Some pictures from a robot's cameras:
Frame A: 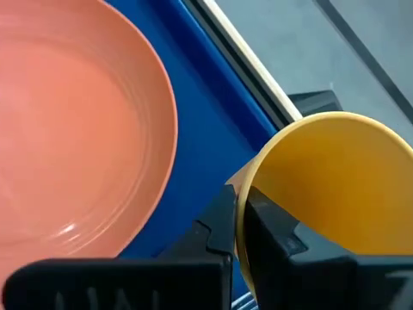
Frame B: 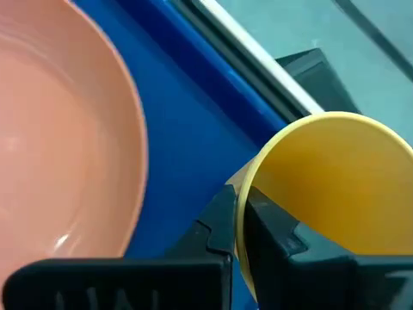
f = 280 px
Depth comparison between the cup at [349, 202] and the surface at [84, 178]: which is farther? the surface at [84, 178]
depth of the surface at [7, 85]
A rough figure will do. 20 centimeters
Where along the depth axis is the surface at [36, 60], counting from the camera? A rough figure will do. 21 centimeters
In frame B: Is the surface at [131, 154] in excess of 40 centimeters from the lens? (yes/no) no
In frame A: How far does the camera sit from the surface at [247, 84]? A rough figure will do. 29 centimeters
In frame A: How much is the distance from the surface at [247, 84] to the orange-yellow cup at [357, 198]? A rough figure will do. 19 centimeters
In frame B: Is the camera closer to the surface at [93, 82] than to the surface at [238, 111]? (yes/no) yes
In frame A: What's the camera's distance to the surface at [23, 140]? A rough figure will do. 24 centimeters
